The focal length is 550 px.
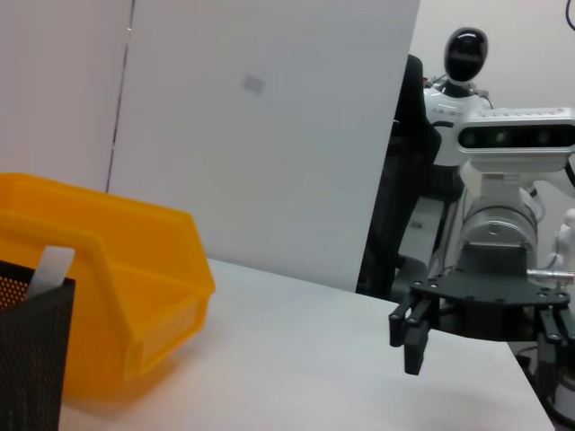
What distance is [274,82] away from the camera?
0.773 metres

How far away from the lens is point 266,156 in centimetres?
79.1

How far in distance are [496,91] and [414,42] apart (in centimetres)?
42.7

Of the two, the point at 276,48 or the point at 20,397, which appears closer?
the point at 20,397

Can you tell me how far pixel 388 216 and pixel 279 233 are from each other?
0.807m

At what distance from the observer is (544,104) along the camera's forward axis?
2462mm

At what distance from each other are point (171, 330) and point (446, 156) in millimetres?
2030

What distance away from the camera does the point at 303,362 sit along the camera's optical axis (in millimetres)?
512

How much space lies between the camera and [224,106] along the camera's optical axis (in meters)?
0.789

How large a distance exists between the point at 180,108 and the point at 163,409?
509mm

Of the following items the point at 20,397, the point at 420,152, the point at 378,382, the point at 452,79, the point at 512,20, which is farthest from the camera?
the point at 512,20

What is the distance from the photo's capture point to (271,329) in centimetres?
58.0

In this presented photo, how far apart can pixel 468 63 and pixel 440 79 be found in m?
0.223

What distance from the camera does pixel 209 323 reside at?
22.17 inches

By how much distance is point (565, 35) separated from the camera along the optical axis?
2419 millimetres

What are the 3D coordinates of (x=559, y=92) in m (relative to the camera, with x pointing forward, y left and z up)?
(2.451, -1.231, 0.555)

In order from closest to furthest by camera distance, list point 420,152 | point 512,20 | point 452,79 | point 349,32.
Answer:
1. point 349,32
2. point 420,152
3. point 452,79
4. point 512,20

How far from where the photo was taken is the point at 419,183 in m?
1.509

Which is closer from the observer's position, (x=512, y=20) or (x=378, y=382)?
(x=378, y=382)

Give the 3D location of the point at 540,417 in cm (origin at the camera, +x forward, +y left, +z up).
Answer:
(48.8, -22.9, -17.7)

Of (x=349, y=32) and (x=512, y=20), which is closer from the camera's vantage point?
(x=349, y=32)

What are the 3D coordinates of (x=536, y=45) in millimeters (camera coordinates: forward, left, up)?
(2435, -1124, 761)

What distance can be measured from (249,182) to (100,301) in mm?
465
